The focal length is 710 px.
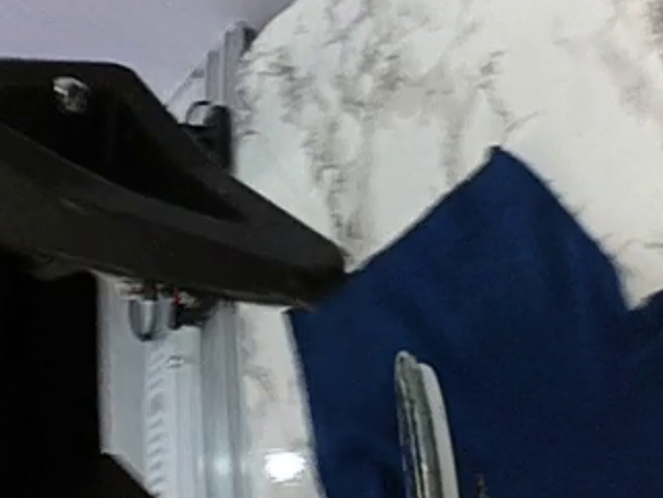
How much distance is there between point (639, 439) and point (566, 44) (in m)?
0.19

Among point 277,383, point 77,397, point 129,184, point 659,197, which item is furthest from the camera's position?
point 277,383

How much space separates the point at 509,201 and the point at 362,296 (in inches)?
3.72

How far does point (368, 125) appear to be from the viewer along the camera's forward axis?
16.51 inches

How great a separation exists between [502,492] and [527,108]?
0.573 feet

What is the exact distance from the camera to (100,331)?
0.528ft

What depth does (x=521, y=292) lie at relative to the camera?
277 mm

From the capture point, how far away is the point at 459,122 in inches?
13.97

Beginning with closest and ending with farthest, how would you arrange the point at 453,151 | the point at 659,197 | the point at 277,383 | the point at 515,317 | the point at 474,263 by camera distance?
1. the point at 659,197
2. the point at 515,317
3. the point at 474,263
4. the point at 453,151
5. the point at 277,383

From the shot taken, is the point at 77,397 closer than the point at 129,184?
No

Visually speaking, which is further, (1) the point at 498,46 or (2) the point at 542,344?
(1) the point at 498,46

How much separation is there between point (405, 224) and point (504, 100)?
80mm

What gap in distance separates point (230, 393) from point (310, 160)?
0.514 feet

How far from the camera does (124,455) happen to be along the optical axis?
1.693 feet

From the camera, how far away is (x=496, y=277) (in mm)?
291

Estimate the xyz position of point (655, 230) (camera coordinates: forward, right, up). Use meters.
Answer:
(0.244, 0.119, 0.006)

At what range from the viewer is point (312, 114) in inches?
18.91

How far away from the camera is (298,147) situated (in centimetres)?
47.9

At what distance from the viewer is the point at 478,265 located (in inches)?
11.89

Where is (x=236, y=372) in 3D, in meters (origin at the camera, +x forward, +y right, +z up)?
(0.434, -0.059, -0.076)

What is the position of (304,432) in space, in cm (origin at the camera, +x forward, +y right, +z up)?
(35.8, -1.5, -9.4)

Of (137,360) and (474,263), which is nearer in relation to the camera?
(474,263)

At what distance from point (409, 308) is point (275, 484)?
0.400 ft
